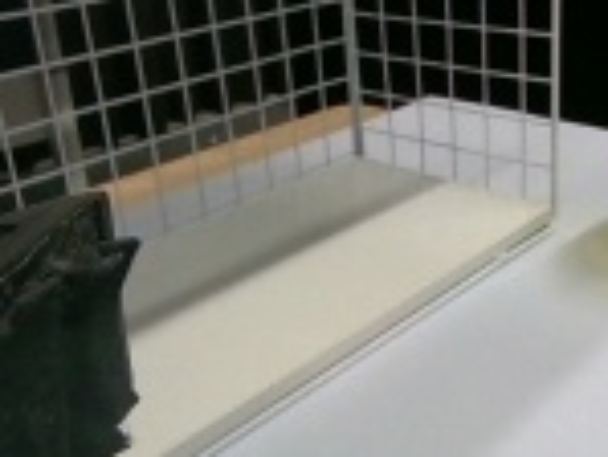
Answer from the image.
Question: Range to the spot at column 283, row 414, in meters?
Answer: It's roughly 0.368 meters from the lens.

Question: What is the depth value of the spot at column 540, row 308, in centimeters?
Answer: 42.2 centimeters from the camera.

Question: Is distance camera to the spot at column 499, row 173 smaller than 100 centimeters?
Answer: yes

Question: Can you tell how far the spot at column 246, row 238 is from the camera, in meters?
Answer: Estimated at 0.495 meters.

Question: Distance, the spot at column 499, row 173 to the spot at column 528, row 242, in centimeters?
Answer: ~10.8 centimeters

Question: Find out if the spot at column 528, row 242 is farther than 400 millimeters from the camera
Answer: yes

